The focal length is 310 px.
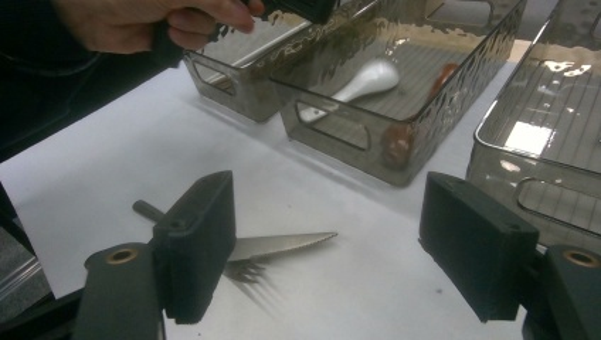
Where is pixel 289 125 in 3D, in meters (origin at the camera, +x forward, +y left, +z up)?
(0.331, 0.011, 0.048)

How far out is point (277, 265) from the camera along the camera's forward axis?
24.7 cm

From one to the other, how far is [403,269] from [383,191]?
0.074m

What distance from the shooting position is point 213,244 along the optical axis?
79mm

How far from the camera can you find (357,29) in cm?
37.7

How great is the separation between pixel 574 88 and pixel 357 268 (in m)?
0.300

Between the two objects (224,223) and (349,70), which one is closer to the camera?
(224,223)

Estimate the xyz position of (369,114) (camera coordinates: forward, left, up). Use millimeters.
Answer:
(235, -52, 43)

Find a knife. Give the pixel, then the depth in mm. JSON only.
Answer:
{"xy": [279, 245], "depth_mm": 245}

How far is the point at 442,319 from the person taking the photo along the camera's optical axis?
198 mm

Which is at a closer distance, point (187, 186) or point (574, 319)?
point (574, 319)

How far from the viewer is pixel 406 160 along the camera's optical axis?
0.818 ft

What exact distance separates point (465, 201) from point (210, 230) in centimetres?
6.5

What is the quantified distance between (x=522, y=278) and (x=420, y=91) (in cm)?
32.8

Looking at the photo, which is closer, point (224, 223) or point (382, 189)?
point (224, 223)

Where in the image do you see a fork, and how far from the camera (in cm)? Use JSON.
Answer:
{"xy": [243, 271], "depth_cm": 24.9}

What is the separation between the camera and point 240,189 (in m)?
0.313

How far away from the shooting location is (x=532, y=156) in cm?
17.7

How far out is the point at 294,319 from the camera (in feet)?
0.711
